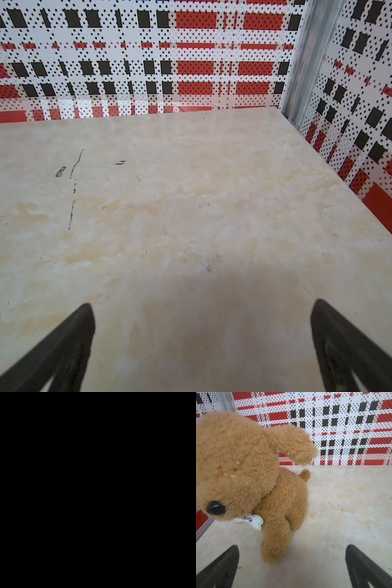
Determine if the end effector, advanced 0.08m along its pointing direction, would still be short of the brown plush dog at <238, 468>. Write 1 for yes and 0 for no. 0
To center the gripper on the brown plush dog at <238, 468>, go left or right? left
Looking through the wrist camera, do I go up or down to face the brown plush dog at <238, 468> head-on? up
